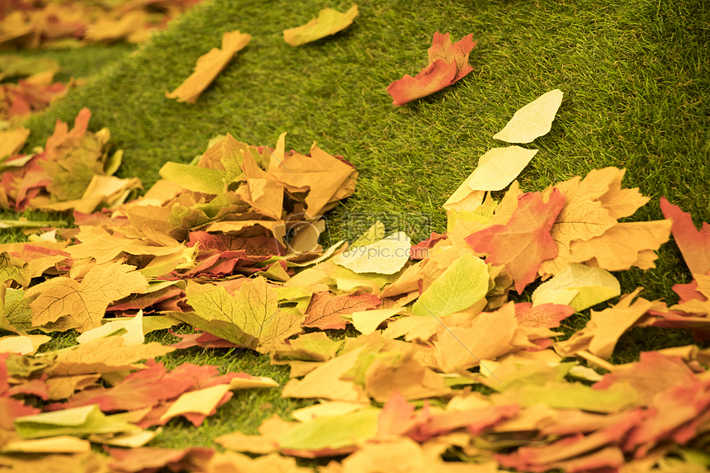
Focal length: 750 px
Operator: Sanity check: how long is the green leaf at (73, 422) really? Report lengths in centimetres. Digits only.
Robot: 7.5
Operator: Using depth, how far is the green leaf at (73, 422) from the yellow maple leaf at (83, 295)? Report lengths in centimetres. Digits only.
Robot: 14.7
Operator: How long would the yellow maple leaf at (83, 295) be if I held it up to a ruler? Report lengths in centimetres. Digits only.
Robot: 9.2
